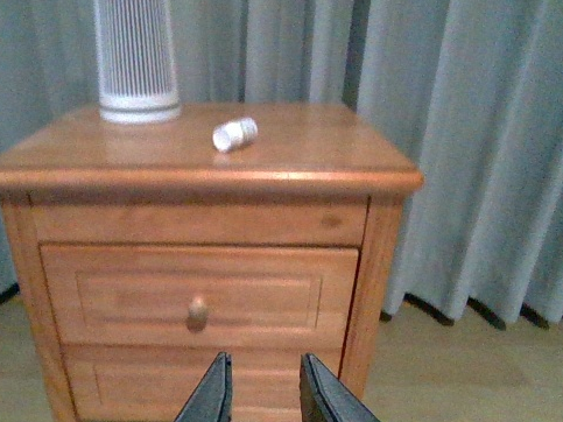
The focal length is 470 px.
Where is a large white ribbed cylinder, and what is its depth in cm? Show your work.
Pixel: (135, 53)
Edges: (97, 53), (173, 49)
Apparent span = sqrt((173 - 97)^2 + (53 - 49)^2) = 76 px
Physical span ≈ 11.0 cm
Depth = focal length * physical span / apparent span = 470 * 11.0 / 76 = 68.0 cm
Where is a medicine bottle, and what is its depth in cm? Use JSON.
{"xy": [236, 134], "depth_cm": 54.3}
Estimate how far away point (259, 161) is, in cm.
51.1
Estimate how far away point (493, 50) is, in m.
0.823
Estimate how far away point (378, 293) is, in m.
0.575
